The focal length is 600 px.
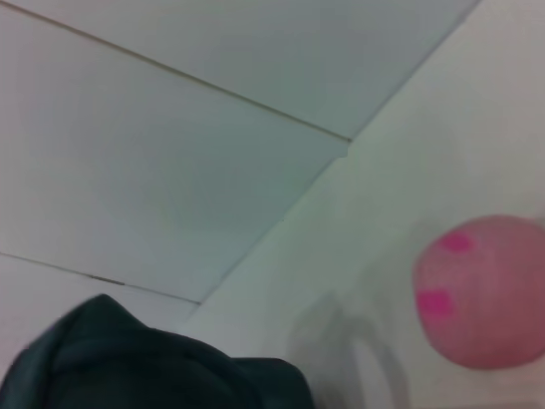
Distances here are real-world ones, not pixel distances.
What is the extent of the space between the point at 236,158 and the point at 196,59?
4.57 inches

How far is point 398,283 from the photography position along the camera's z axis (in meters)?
0.367

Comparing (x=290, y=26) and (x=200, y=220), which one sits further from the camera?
(x=200, y=220)

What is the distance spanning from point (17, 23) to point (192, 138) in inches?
6.28

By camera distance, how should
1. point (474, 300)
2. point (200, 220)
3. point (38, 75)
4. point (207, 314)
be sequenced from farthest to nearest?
point (207, 314) → point (200, 220) → point (38, 75) → point (474, 300)

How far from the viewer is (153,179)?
0.580 m

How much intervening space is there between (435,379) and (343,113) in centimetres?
25.2

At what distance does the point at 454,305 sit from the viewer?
236 millimetres

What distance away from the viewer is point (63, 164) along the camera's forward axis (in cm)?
57.0

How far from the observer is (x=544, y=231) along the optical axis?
24.4cm

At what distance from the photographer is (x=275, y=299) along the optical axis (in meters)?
0.562

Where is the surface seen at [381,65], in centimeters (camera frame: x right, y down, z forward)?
(8.1, -10.3, 44.8)

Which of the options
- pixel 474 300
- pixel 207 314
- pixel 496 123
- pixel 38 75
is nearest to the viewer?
pixel 474 300

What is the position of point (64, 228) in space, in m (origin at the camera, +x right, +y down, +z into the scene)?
(-0.225, 0.026, 0.663)

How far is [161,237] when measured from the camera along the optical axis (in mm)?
670

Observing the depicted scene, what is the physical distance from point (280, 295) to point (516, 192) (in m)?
0.298

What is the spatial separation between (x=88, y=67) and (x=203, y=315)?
1.322 ft

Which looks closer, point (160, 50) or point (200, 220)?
point (160, 50)

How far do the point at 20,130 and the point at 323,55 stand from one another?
0.274 metres

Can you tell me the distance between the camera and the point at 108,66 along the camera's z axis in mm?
467

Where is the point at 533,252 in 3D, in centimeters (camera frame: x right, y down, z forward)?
(10.1, 1.9, 23.3)

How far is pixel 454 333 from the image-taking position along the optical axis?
0.786 feet

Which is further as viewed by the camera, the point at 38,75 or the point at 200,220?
the point at 200,220
